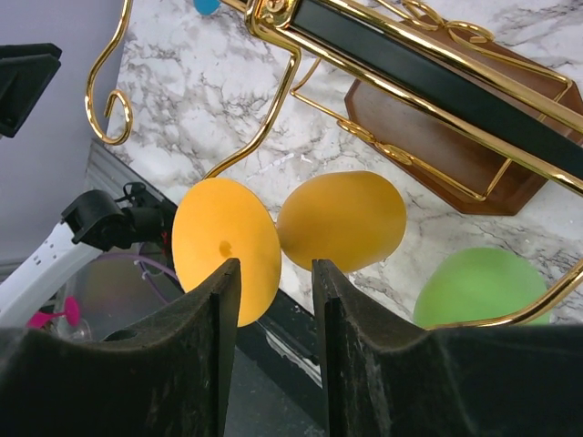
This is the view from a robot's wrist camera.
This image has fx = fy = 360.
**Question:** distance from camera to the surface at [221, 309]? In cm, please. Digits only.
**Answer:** 10.0

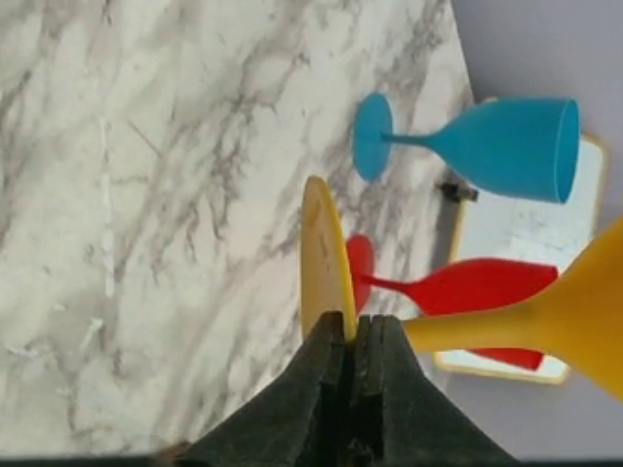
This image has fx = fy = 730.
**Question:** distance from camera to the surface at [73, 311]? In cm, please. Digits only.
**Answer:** 36.3

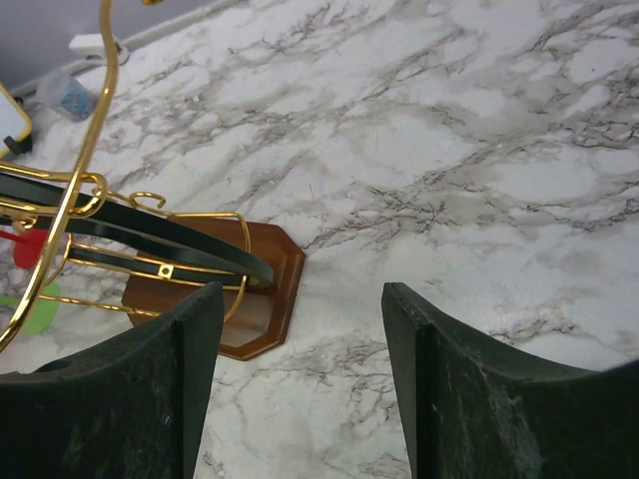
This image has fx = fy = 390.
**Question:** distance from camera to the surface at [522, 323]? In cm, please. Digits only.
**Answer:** 30.7

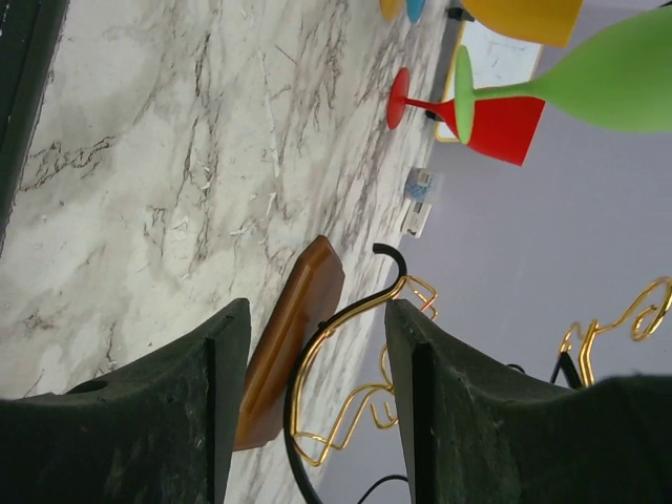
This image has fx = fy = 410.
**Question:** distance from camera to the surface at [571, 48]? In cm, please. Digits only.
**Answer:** 76.6

